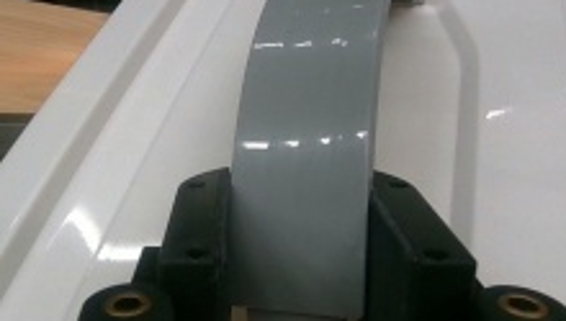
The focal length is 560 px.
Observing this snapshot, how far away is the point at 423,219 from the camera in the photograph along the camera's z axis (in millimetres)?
86

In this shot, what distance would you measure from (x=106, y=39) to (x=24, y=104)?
0.297 metres

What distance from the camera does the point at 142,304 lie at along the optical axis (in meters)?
0.067

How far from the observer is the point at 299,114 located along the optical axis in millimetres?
101

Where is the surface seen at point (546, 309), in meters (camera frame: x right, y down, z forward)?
(0.032, 0.018, 0.070)

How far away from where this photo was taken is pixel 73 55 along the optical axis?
0.502 metres

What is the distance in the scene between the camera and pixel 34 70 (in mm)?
483

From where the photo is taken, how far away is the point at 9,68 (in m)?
0.485

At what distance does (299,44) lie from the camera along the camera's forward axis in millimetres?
112

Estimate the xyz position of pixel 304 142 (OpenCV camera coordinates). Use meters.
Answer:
(0.004, -0.003, 0.098)

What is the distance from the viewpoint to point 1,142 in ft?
1.353

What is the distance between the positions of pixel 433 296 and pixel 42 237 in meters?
0.093

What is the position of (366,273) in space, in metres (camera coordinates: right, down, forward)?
(0.014, 0.019, 0.095)

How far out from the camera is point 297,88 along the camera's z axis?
0.342ft
